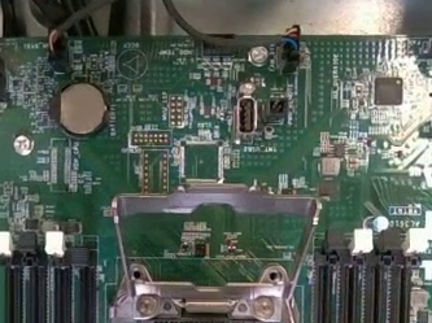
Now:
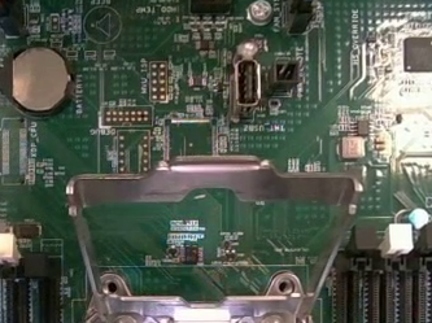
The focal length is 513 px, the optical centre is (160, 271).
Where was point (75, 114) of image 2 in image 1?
[110, 136]
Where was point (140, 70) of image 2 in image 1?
[162, 101]
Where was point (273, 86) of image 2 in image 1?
[267, 116]
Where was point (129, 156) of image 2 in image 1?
[152, 170]
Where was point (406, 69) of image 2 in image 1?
[376, 102]
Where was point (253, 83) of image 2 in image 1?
[251, 116]
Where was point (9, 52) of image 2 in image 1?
[57, 86]
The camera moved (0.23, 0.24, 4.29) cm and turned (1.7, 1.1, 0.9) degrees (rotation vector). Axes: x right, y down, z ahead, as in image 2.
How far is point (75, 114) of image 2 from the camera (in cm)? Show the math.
Same point in image 1: (110, 136)
Lens distortion: small
Corrected for the turn = (110, 136) rotated by (-1.7, -1.1, -0.9) degrees = (98, 153)
Parallax in y = 153 - 114 = 39 px
Pixels from centre = 153 - 271 = -118 px
Depth = (focal length · move down - pixels from centre · move ahead) / parallax = (513 · 0.24 - (-118) · 4.29) / 39 = (123.12 - (-506.22)) / 39 = 629.34 / 39 = 16.1 cm
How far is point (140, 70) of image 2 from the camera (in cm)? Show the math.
Same point in image 1: (162, 101)
Lens distortion: small
Corrected for the turn = (162, 101) rotated by (-1.7, -1.1, -0.9) degrees = (150, 118)
Parallax in y = 118 - 70 = 48 px
Pixels from centre = 118 - 271 = -153 px
Depth = (focal length · move down - pixels from centre · move ahead) / parallax = (513 · 0.24 - (-153) · 4.29) / 48 = (123.12 - (-656.37)) / 48 = 779.49 / 48 = 16.2 cm
